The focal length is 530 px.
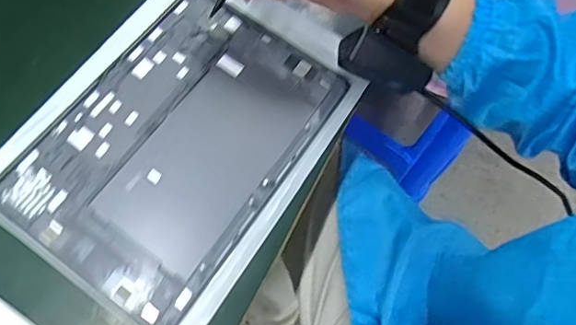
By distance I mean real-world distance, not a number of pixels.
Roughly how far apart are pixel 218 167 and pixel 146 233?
2.95 inches

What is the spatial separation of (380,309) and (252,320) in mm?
460

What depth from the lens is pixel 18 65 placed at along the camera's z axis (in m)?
0.415

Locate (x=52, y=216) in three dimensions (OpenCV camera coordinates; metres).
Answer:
(-0.170, 0.040, 0.365)

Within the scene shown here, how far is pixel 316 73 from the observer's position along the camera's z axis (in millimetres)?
459

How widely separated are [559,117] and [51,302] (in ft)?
1.277

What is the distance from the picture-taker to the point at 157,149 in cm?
40.2

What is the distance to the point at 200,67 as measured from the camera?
17.17 inches

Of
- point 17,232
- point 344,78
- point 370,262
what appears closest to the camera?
point 17,232

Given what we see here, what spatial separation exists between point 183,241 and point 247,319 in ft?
1.953

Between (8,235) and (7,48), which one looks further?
(7,48)

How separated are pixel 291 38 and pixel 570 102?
0.704 ft

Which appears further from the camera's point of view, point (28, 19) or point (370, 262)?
point (370, 262)

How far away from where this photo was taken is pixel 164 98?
42.0cm

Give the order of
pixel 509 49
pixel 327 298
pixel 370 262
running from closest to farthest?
1. pixel 509 49
2. pixel 370 262
3. pixel 327 298

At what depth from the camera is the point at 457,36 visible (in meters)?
0.415

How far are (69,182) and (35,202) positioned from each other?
2.8 cm

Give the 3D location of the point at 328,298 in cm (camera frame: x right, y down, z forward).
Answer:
(4.2, 15.2, 61.4)

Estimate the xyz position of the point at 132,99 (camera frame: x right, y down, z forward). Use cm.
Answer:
(-12.6, -5.1, 41.5)

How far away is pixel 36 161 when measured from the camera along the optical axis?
1.241 feet

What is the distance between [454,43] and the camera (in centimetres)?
41.9

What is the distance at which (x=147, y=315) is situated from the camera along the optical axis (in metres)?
0.354
